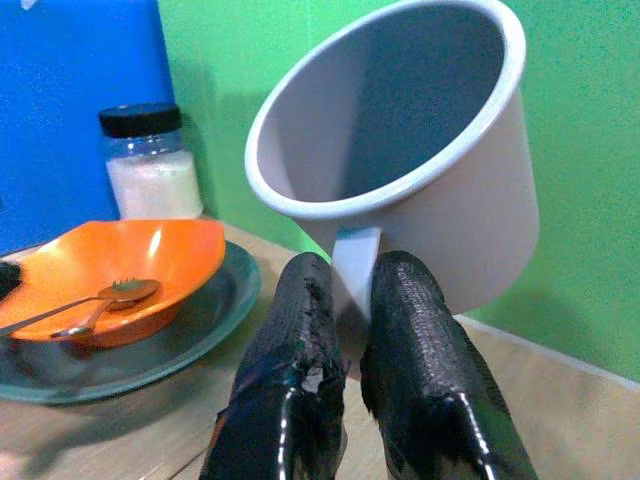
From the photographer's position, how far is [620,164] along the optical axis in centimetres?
23.9

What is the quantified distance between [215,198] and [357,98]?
436mm

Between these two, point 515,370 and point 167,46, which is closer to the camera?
point 515,370

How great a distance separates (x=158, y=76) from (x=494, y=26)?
0.559 meters

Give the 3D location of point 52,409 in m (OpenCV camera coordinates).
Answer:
(-0.185, 0.121, 0.282)

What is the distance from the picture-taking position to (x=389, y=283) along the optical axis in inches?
3.11

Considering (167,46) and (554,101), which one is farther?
(167,46)

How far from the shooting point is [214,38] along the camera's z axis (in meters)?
0.448

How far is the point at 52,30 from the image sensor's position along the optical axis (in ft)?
1.553

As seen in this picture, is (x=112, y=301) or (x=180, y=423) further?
(x=112, y=301)

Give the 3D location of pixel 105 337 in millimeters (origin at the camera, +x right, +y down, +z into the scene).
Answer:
(-164, 78, 311)

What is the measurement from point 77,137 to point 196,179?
154mm

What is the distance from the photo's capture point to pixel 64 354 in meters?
0.318

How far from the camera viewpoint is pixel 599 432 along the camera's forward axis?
0.851 feet

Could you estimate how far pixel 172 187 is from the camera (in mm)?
511

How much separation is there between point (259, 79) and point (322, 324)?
1.313 feet

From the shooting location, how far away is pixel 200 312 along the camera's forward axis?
1.144 feet

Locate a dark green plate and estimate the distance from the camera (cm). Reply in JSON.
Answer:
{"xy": [150, 355], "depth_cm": 31.4}
